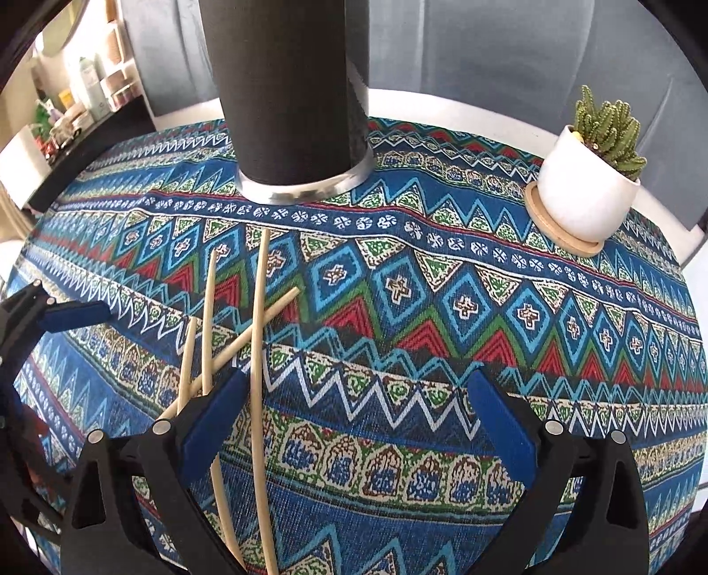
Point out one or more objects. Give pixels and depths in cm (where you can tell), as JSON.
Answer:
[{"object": "holder", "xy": [292, 89], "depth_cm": 11.6}, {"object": "white pot", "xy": [584, 190]}, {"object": "chopsticks", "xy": [256, 337], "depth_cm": 12.4}]

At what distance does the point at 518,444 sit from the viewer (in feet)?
0.210

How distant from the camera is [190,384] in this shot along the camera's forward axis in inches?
4.34

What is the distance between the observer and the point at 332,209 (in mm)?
173

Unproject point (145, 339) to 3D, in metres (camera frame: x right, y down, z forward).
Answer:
(-0.123, 0.026, 0.125)

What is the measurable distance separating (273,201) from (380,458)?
169 mm

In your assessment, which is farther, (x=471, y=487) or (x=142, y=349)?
(x=142, y=349)

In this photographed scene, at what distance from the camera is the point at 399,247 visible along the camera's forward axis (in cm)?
15.1

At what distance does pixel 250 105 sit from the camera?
125 mm

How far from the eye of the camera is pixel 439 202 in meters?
0.176

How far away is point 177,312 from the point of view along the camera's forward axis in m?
0.134

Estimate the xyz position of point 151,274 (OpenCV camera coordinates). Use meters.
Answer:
(-0.139, -0.014, 0.149)

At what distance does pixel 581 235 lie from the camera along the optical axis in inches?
5.65

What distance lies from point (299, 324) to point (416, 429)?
0.073 m

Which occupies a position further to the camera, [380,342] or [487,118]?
[487,118]

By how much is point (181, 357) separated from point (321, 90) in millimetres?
165

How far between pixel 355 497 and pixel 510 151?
12.03 inches

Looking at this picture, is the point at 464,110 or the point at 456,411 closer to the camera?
the point at 456,411
